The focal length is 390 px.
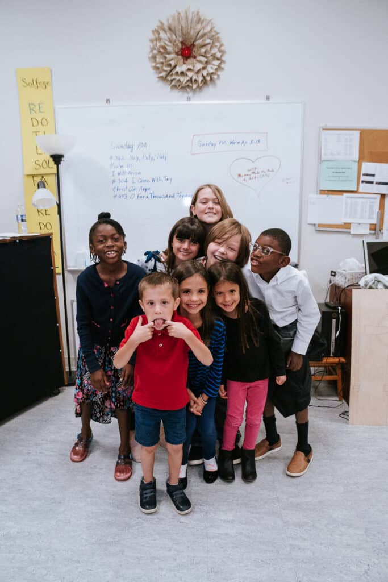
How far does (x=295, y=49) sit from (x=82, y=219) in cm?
180

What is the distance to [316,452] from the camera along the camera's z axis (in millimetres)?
1935

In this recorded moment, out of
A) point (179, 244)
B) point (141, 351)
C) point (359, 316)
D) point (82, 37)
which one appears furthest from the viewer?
point (82, 37)

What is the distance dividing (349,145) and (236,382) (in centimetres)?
189

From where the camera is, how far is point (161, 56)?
8.31ft

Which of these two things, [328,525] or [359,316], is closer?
[328,525]

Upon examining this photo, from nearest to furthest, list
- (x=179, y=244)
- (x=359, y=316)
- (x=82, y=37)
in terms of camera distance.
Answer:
1. (x=179, y=244)
2. (x=359, y=316)
3. (x=82, y=37)

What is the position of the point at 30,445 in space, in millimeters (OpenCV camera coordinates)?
(-833, 791, 2008)

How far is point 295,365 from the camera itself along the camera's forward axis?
1727mm

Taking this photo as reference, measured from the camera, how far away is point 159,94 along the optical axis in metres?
2.62

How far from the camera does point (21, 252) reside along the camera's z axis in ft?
7.39

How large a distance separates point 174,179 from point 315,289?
1.26m

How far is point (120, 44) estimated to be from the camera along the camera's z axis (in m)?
2.57

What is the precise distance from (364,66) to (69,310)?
2619 mm

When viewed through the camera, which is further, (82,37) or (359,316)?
(82,37)

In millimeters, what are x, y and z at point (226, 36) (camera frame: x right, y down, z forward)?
(209, -1643, 2533)

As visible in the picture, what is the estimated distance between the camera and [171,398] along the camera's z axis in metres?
1.46

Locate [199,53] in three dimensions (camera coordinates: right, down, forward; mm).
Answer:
(36, -1521, 2514)

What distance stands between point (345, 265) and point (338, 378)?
73 centimetres

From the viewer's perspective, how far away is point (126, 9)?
8.29 ft

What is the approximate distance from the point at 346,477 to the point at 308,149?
2009 mm

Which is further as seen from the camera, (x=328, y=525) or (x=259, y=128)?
(x=259, y=128)

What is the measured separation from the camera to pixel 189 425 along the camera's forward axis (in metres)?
1.64
